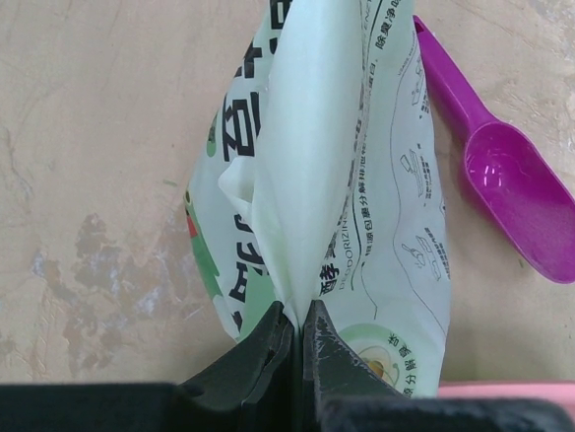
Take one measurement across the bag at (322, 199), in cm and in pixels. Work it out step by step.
Real span: about 13.4 cm
Endpoints: (186, 209), (441, 191)
Span in pixels = sqrt((441 - 186)^2 + (209 - 191)^2) = 256 px
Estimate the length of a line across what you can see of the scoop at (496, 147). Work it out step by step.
Real span: about 5.7 cm
Endpoints: (460, 181), (517, 129)
Span in pixels = sqrt((517 - 460)^2 + (181 - 129)^2) = 77 px
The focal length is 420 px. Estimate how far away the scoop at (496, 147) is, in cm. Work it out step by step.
Depth = focal length * real span / span in pixels = 420 * 5.7 / 77 = 31.1 cm
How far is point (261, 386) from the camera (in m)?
0.076
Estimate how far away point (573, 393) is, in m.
0.243
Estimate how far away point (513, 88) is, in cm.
34.0
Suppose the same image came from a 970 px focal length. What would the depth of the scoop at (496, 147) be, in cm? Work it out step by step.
Depth = focal length * real span / span in pixels = 970 * 5.7 / 77 = 71.8 cm
